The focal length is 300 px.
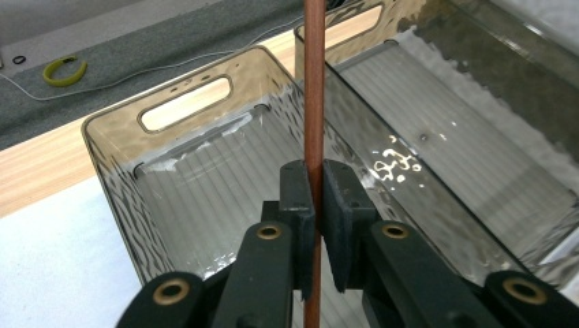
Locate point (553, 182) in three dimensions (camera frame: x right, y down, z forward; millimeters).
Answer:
(249, 17, 277)

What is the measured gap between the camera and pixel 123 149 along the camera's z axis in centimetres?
25.7

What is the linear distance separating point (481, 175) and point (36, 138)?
459mm

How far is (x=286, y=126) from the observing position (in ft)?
0.972

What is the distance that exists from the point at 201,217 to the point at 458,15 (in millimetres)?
308

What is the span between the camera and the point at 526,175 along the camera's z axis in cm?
28.0

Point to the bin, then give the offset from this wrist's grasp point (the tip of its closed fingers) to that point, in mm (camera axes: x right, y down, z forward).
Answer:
[205, 164], offset (-89, -7, 168)

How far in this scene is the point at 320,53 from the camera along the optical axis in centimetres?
9.4

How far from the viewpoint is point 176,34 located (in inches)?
53.44

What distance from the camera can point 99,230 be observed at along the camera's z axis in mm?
250

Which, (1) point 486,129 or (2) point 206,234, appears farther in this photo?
(1) point 486,129

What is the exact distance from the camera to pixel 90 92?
118.4 cm

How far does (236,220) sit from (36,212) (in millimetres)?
176

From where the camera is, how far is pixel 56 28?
138.4cm

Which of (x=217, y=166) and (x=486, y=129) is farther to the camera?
(x=486, y=129)

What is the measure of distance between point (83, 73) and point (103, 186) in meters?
1.328

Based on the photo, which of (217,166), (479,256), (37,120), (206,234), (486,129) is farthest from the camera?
(37,120)

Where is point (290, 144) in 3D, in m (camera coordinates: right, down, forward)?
(0.001, -0.020, 0.293)
